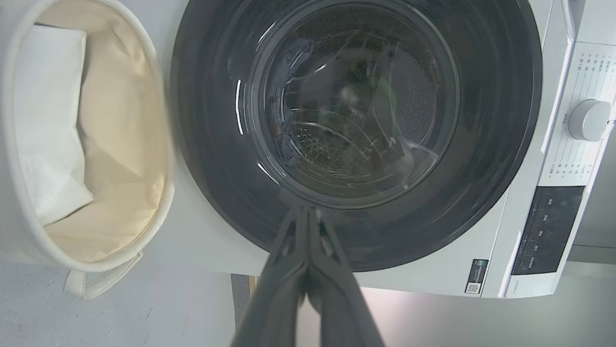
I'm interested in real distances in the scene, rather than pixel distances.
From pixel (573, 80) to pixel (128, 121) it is 590 millimetres.
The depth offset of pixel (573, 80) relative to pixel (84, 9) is 98 millimetres.
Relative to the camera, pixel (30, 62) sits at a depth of 322 millimetres.
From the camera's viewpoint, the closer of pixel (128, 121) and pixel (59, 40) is pixel (59, 40).
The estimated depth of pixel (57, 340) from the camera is 561 millimetres.
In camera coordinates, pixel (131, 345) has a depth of 772 millimetres.
